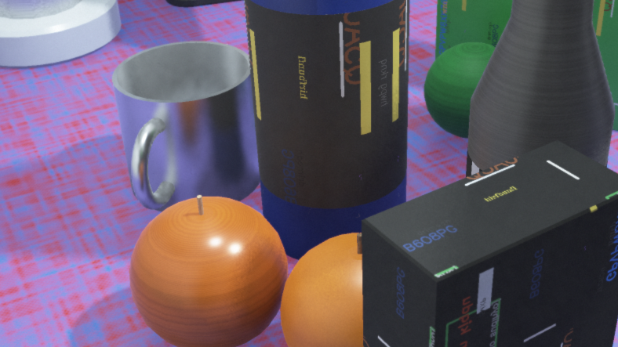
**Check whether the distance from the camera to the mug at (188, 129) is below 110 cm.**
Yes

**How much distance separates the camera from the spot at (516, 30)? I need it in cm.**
35.9 cm

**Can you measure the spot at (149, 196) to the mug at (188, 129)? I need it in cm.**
4.7 cm

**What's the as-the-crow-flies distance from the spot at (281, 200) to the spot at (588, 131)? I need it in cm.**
19.8 cm

